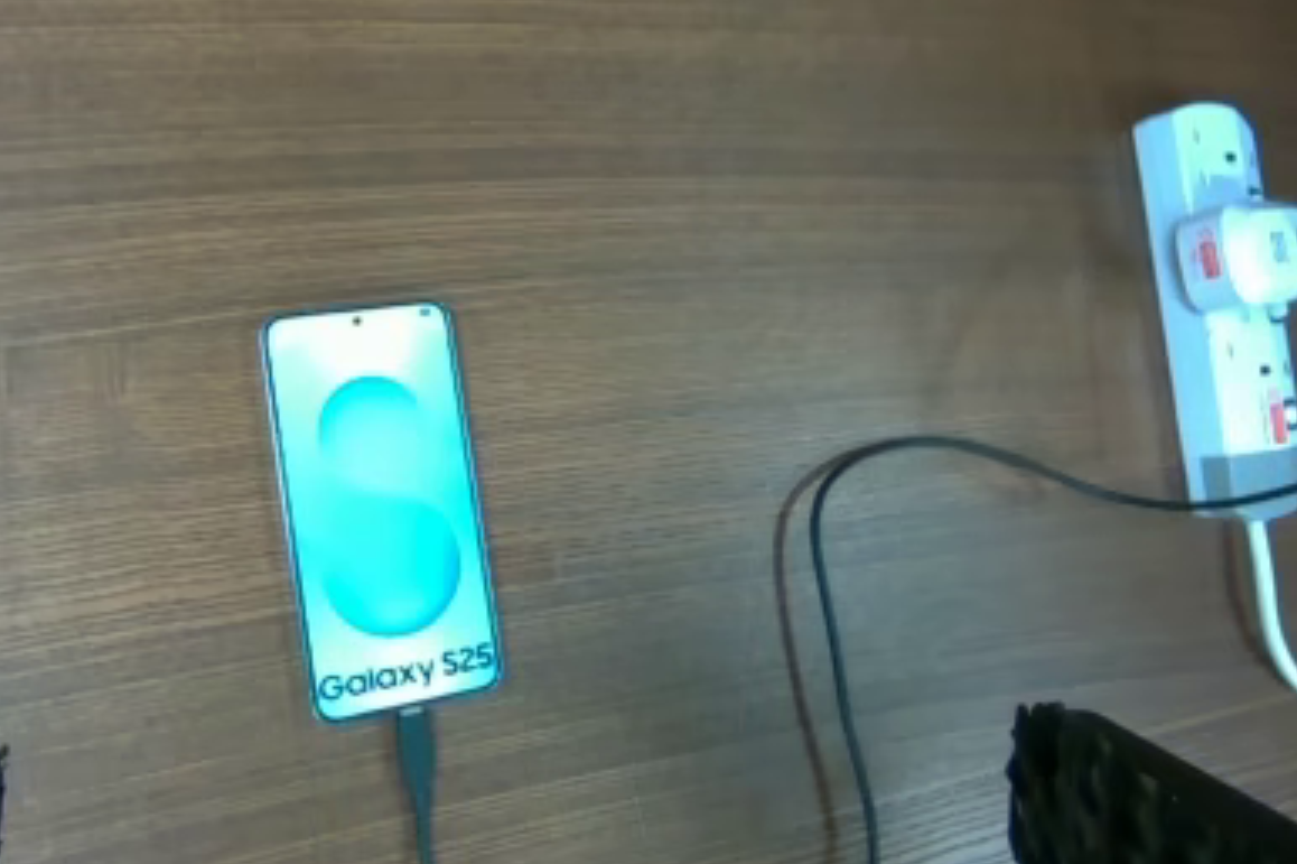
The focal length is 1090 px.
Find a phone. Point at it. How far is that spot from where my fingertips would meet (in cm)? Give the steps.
Where the fingertips would meet: pixel (516, 759), depth ≈ 9.5 cm
Phone: pixel (378, 489), depth ≈ 39.6 cm
Ahead = object depth − fingertip depth = 39.6 − 9.5 = 30.1 cm
Right of the fingertips ≈ -5.3 cm
Down from the fingertips ≈ 0.8 cm
Straight-line distance = √(ahead² + right² + down²) = √(30.1² + (-5.3)² + 0.8²) = 30.6 cm
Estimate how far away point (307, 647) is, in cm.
38.6
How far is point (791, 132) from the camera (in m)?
0.486
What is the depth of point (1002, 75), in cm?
53.2
